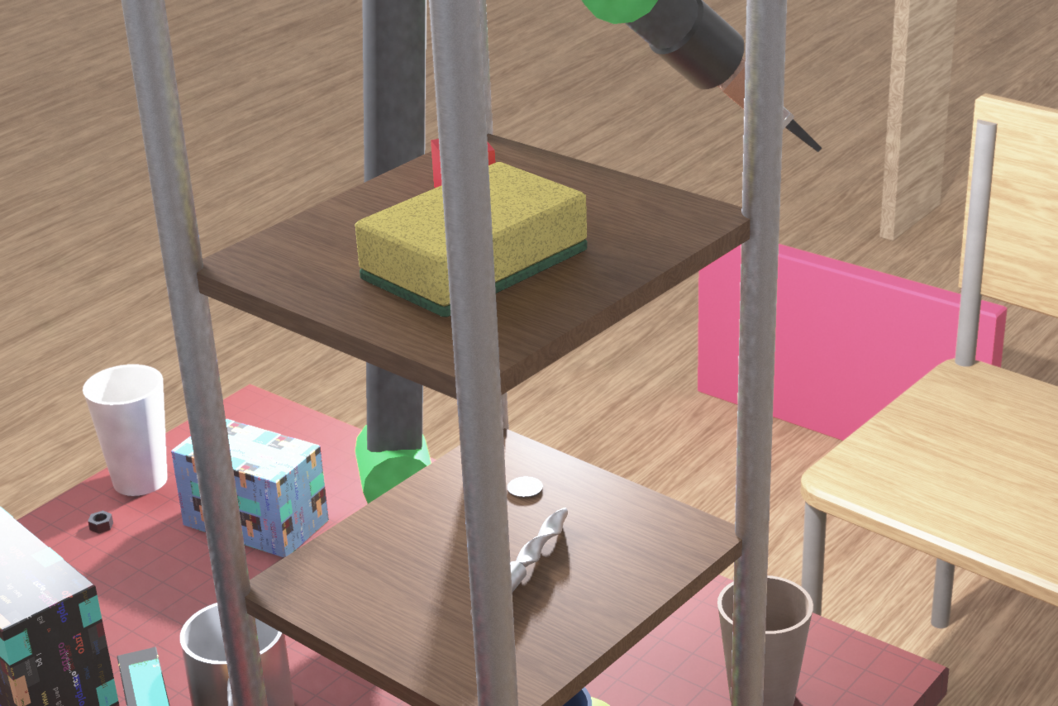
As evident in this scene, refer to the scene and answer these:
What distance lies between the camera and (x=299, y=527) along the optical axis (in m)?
1.539

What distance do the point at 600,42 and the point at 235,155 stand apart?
1.201 m

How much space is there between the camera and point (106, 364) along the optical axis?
347.7 centimetres

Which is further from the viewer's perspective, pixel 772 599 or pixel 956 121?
pixel 956 121

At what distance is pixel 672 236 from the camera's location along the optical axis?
3.262 feet

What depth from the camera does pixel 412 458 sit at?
1400 mm

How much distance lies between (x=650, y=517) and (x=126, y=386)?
67.2 centimetres

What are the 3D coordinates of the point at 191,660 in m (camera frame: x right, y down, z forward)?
(-0.249, 0.227, 1.287)

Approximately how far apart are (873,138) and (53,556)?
11.689 ft

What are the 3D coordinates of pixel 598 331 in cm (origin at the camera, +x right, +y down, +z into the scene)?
(3.7, -1.2, 92.3)

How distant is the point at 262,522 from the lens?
1.524 m

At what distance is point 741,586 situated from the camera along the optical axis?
1.140m

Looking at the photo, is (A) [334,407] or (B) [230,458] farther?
(A) [334,407]

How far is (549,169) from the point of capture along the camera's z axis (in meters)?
1.086

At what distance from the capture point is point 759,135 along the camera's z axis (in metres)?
0.983

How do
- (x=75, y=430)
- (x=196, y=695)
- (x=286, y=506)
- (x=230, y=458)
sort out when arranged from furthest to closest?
(x=75, y=430) → (x=286, y=506) → (x=196, y=695) → (x=230, y=458)

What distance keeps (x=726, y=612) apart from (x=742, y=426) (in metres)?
0.286
